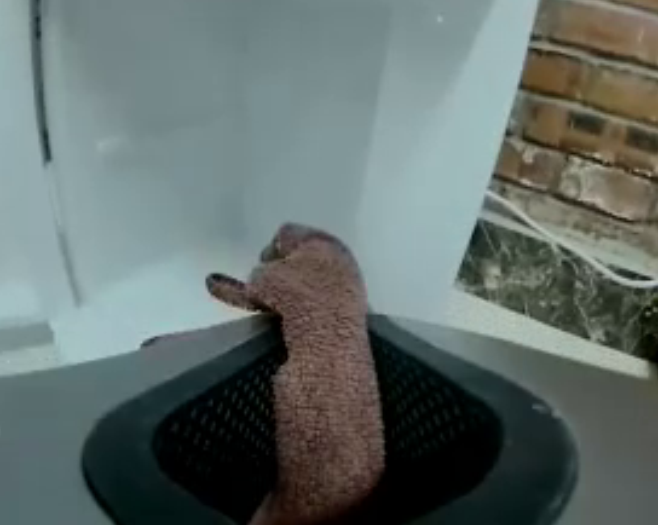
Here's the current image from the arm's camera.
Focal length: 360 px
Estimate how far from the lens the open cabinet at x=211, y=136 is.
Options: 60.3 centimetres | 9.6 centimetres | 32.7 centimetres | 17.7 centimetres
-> 32.7 centimetres
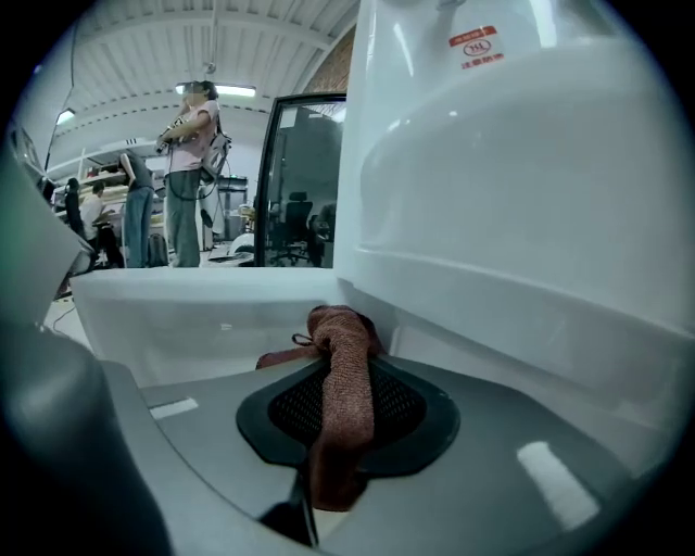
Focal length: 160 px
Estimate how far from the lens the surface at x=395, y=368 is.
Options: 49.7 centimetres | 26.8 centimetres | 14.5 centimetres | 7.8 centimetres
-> 7.8 centimetres
